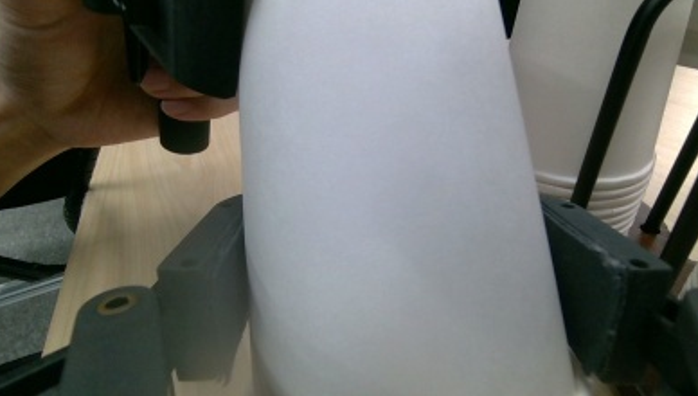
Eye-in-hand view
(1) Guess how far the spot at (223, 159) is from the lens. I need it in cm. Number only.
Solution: 31.5
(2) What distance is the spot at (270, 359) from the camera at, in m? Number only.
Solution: 0.061
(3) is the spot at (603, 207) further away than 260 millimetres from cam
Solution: no
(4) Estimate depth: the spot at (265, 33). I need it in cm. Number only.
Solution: 6.3
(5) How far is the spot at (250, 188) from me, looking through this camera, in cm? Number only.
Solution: 6.5
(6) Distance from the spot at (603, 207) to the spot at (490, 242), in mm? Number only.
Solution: 136
